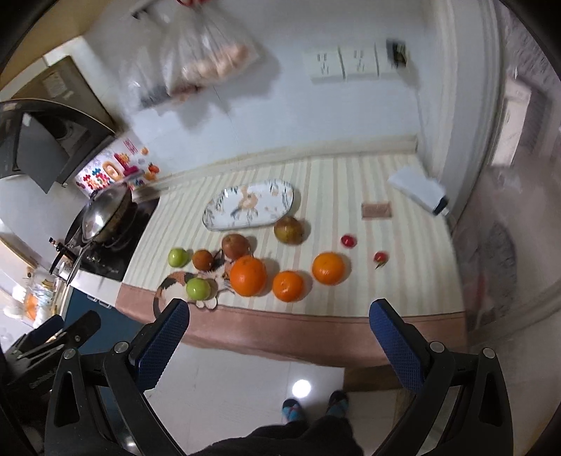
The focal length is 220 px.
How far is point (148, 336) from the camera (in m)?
0.075
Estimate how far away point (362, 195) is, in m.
0.512
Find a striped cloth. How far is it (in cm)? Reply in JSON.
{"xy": [419, 279], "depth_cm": 35.7}
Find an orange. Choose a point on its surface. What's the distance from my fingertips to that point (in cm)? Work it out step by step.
Where the fingertips would meet: at (280, 298), depth ≈ 12.9 cm
Orange: at (248, 273), depth ≈ 41.3 cm
Forward = object depth - fingertip depth = 41.3 - 12.9 = 28.4 cm
Right of the fingertips ≈ -6.0 cm
Down from the fingertips ≈ 3.0 cm
Distance = √(forward² + right² + down²) = √(28.4² + (-6.0)² + 3.0²) = 29.2 cm
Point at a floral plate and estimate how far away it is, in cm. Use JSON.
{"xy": [254, 205], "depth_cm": 59.9}
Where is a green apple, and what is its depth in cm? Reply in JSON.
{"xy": [197, 287], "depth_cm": 45.9}
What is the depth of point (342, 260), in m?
0.401
